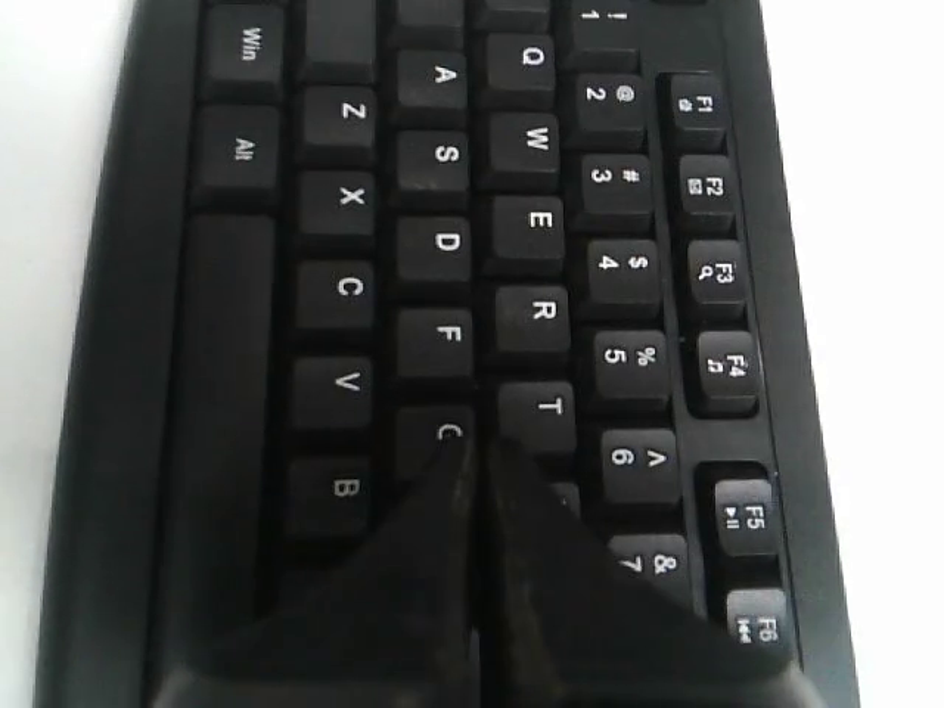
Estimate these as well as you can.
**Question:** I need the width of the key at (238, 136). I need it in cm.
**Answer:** 1.6

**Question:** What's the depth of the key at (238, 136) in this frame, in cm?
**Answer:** 14.8

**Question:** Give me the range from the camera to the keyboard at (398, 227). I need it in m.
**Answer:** 0.145

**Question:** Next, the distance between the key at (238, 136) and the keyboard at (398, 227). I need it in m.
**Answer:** 0.038

